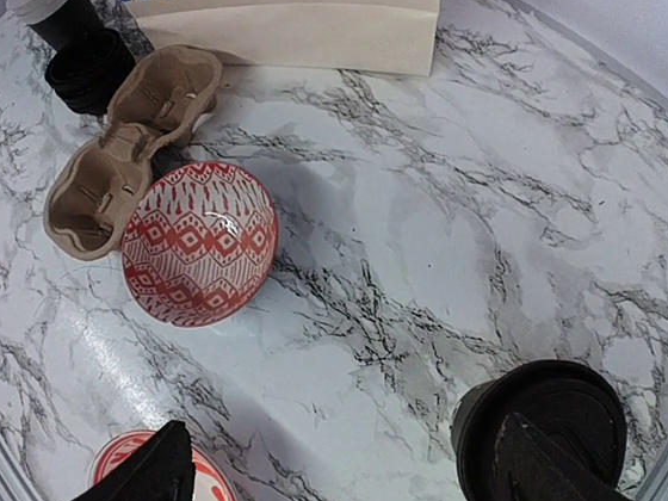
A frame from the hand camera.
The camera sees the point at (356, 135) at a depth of 34 cm.
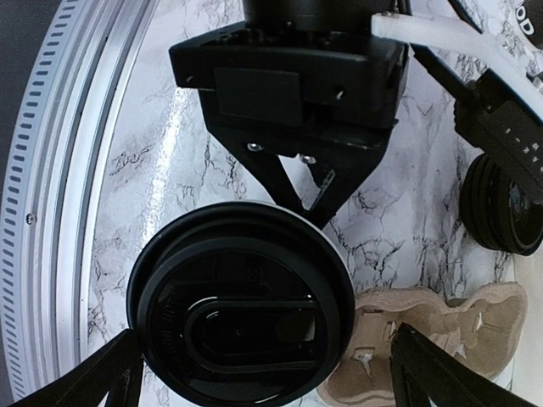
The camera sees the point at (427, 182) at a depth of 22 cm.
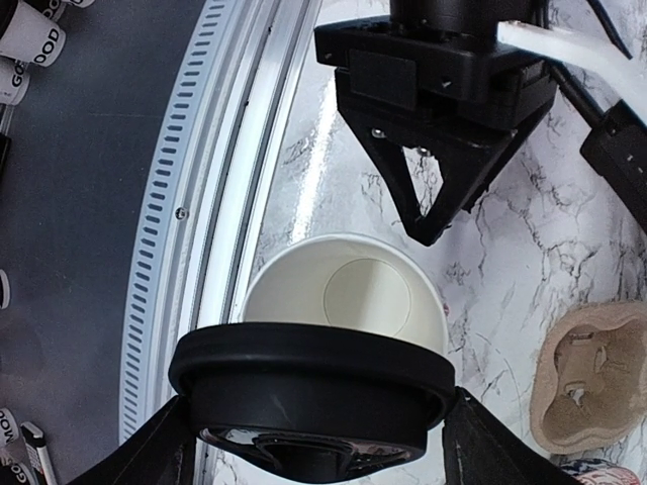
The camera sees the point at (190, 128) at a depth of 28 cm.
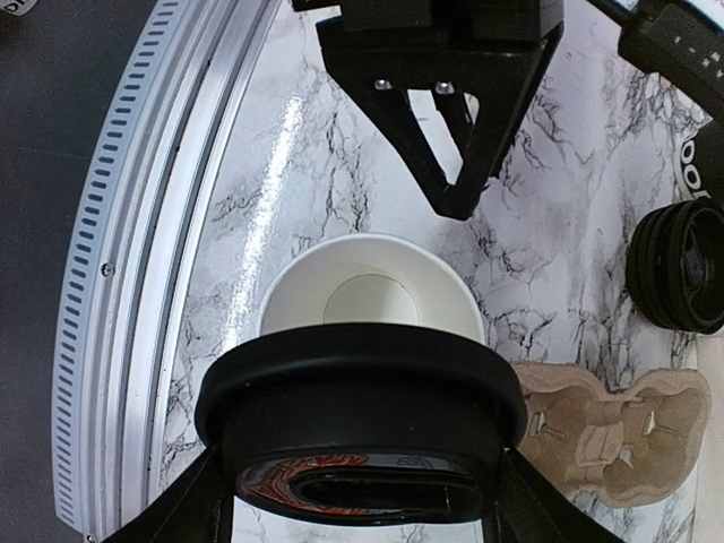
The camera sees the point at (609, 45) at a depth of 25 cm.
